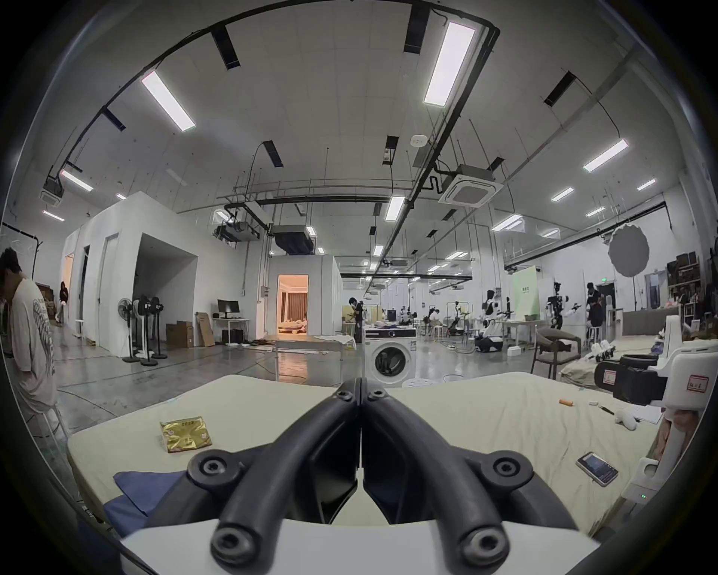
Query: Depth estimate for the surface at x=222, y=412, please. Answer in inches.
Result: Roughly 25.3 inches
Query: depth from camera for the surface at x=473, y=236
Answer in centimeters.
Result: Roughly 719.6 centimeters
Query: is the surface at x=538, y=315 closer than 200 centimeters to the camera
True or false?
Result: False
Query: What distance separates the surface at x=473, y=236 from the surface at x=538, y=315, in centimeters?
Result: Roughly 415.3 centimeters
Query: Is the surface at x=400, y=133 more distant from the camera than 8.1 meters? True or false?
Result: False
